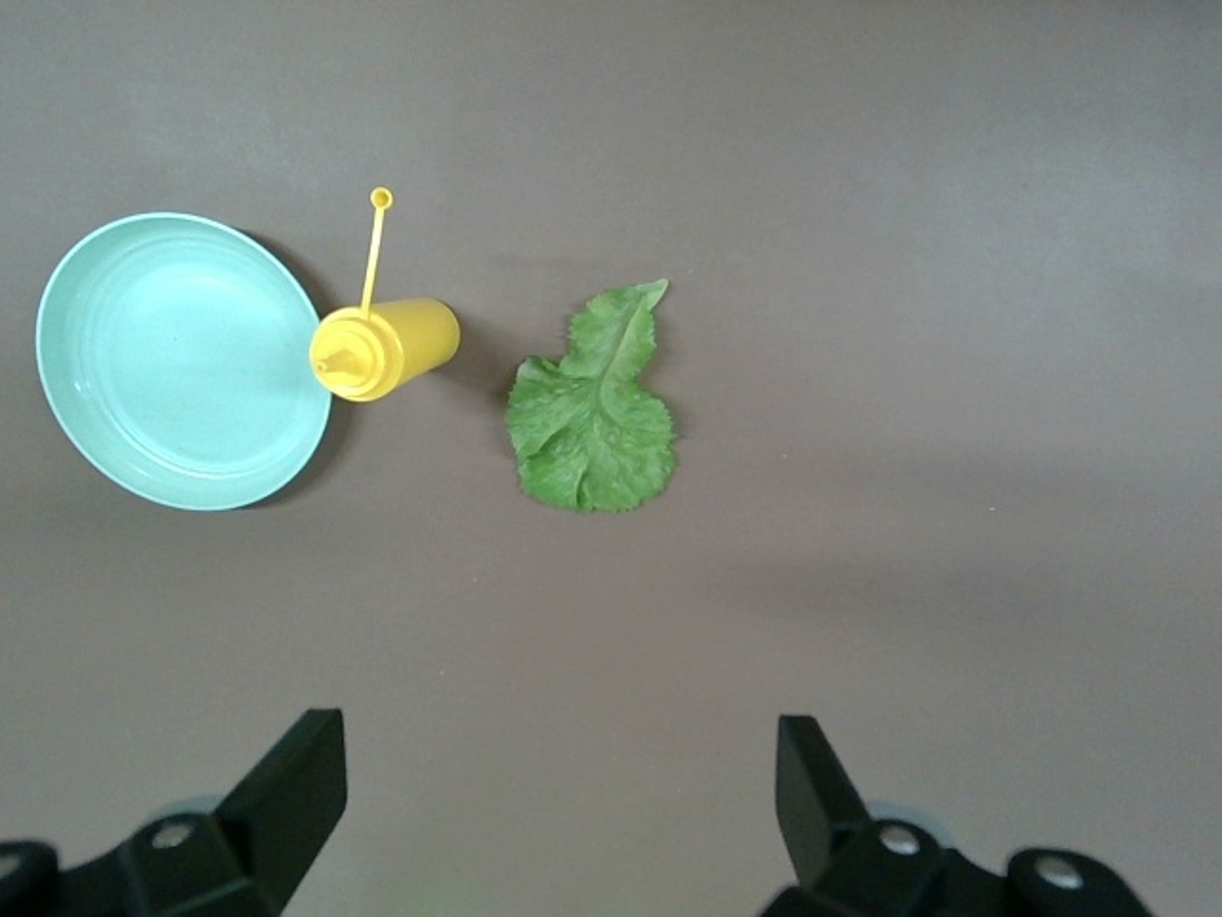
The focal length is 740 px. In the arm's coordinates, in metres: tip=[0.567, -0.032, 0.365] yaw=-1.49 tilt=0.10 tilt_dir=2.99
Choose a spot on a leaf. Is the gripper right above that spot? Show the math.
Leaf: at (592, 434)
Spot straight below the gripper: (607, 437)
Error right in the image ≈ -0.010 m
Error up in the image ≈ 0.003 m
Image right, in the arm's axes = (cos(yaw), sin(yaw)) = (cos(-1.49), sin(-1.49)) = (0.081, -0.997)
Image up, in the arm's axes = (-sin(yaw), cos(yaw)) = (0.997, 0.081)
Move = error right × image right + error up × image up = -0.010 × (0.081, -0.997) + 0.003 × (0.997, 0.081) = (0.002, 0.010) m
New position = tip + move = (0.567, -0.032) + (0.002, 0.010) = (0.569, -0.022) m
Length of the move = √(0.002² + 0.010²) = 0.010 m
Lined up (within 0.02 m)? 0.010 < 0.02, so yes
